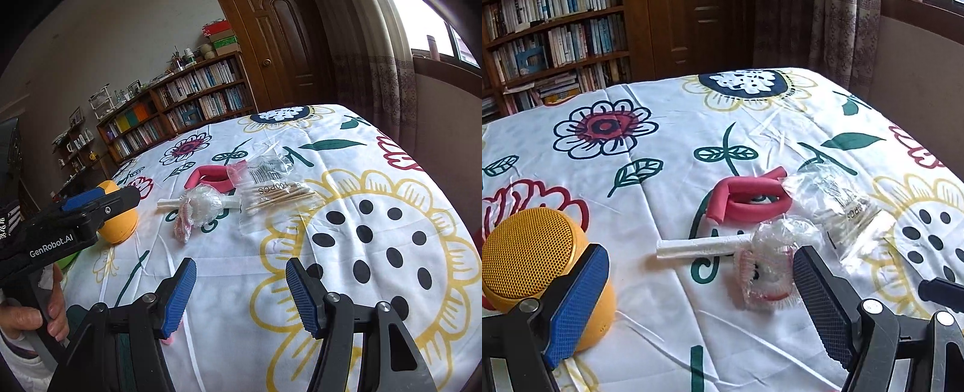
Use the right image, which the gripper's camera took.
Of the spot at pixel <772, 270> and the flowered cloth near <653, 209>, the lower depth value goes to the spot at pixel <772, 270>.
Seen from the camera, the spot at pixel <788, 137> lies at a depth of 34.4 centimetres.
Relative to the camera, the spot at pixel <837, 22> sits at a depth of 106.6 centimetres.
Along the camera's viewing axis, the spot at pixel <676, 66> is 162.7 centimetres out.
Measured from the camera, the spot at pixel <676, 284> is 19.9 centimetres away.
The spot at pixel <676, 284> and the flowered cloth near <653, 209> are 7.9 centimetres apart.
